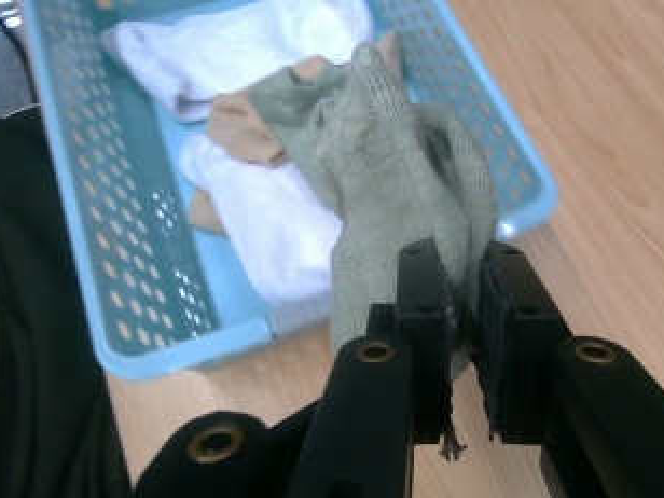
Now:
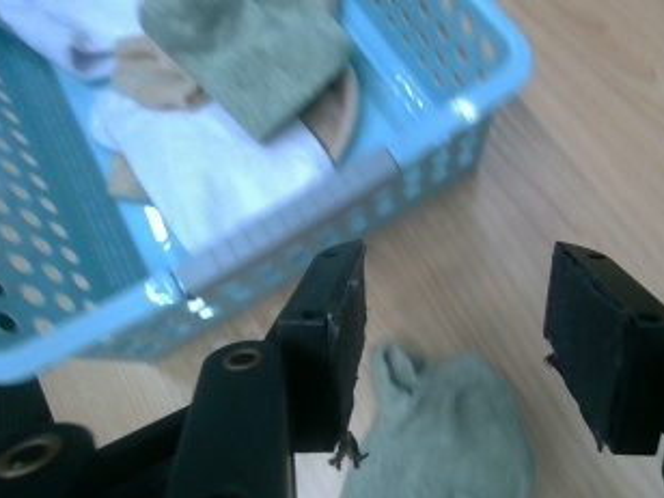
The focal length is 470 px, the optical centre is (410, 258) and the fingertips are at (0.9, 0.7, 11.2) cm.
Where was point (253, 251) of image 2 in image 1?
[331, 311]
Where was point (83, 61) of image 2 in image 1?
[183, 106]
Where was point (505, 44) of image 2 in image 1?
[540, 180]
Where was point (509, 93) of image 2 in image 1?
[541, 220]
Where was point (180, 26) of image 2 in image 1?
[281, 106]
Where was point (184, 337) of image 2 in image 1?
[239, 358]
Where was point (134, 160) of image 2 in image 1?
[219, 202]
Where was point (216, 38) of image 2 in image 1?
[308, 119]
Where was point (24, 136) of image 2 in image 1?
[128, 163]
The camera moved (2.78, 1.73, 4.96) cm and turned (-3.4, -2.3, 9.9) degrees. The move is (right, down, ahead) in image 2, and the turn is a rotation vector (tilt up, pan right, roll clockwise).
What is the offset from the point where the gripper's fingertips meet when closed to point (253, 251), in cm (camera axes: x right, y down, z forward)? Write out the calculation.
Same point in image 1: (331, 311)
Lens distortion: small
With the camera's turn undone = (331, 311) rotated by (3.4, 2.3, -9.9) degrees = (358, 294)
Disparity in x = 358 - 253 = 105 px
Pixels from centre = 358 - 410 = -52 px
Depth = (focal length * move right - pixels from centre * move ahead) / disparity = (470 * 2.78 - (-52) * 4.96) / 105 = (1306.6 - (-257.92)) / 105 = 1564.52 / 105 = 14.9 cm
Right of the camera = (x - centre x) * depth / focal length = (253 - 410) * 14.9 / 470 = -5.0 cm
Down from the camera = (y - centre y) * depth / focal length = (251 - 258) * 14.9 / 470 = -0.2 cm
Offset = (right, down, depth) - fingertips = (-5.0, -0.2, 14.9) - (0.9, 0.7, 11.2) = (-5.9, -0.9, 3.7) cm
Between the fingers? no
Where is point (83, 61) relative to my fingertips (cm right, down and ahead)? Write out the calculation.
Same point in image 1: (183, 106)
Lens distortion: small
With the camera's turn undone = (183, 106) rotated by (3.4, 2.3, -9.9) degrees = (177, 118)
Disparity in x = 177 - 83 = 94 px
Pixels from centre = 177 - 410 = -233 px
Depth = (focal length * move right - pixels from centre * move ahead) / disparity = (470 * 2.78 - (-233) * 4.96) / 94 = (1306.6 - (-1155.68)) / 94 = 2462.28 / 94 = 26.2 cm
Right of the camera ≈ -18.5 cm
Down from the camera ≈ -11.1 cm
Offset = (right, down, depth) - fingertips = (-18.5, -11.1, 26.2) - (0.9, 0.7, 11.2) = (-19.4, -11.8, 15.0) cm
Between the fingers? no
